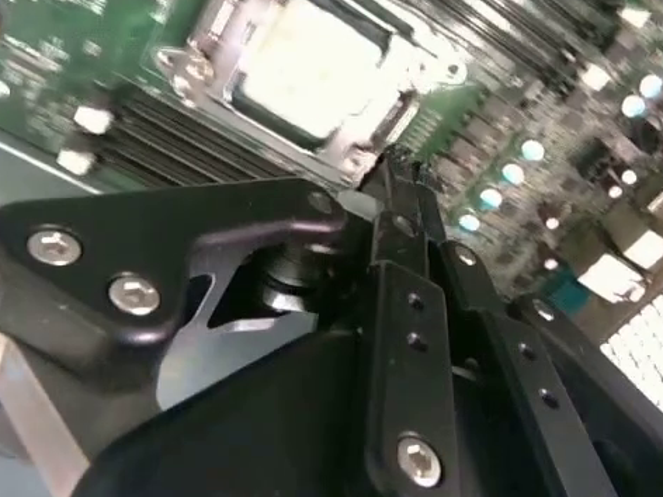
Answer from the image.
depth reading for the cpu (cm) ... 20.3
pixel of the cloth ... Cloth not visible.
